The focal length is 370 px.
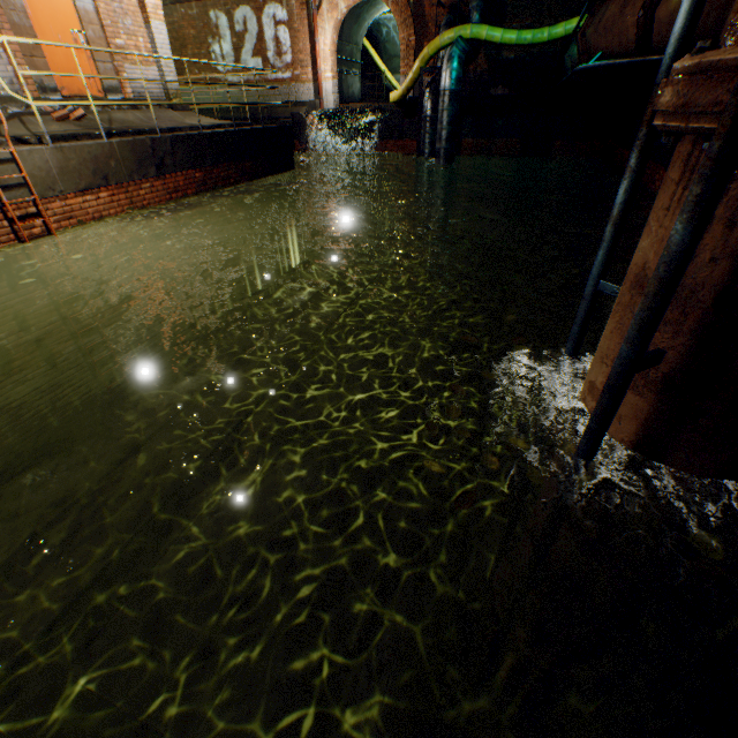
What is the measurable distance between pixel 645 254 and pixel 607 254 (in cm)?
60

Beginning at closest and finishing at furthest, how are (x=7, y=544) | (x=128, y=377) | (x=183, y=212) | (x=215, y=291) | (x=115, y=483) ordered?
1. (x=7, y=544)
2. (x=115, y=483)
3. (x=128, y=377)
4. (x=183, y=212)
5. (x=215, y=291)

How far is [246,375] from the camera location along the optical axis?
9.23 meters

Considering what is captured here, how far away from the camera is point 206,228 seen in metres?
9.22

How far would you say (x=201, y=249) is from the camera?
9164 millimetres

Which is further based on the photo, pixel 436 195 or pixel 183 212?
pixel 436 195

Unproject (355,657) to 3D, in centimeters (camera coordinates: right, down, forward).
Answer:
(-17, 370, 472)

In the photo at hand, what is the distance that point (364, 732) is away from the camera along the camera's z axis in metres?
4.11

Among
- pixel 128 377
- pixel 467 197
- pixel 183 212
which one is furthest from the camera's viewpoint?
pixel 467 197

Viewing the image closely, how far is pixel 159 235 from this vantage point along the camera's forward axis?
316 inches

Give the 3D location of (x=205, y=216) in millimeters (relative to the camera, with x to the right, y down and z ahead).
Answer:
(-4028, -3772, 9109)

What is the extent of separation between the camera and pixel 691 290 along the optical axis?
62.4 inches

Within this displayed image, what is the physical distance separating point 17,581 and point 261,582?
3.38m

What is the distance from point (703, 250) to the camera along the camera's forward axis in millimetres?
1514

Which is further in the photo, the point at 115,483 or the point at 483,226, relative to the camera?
the point at 483,226

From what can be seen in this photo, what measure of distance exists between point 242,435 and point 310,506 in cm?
230

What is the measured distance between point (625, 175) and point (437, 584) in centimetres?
527

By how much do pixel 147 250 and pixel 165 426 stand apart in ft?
12.2

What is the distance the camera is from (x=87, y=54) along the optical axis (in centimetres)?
800

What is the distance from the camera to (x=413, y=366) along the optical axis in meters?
10.0

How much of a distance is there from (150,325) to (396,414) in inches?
230

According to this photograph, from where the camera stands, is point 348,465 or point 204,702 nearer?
point 204,702

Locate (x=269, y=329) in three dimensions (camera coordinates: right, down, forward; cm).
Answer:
(-290, -116, 1072)
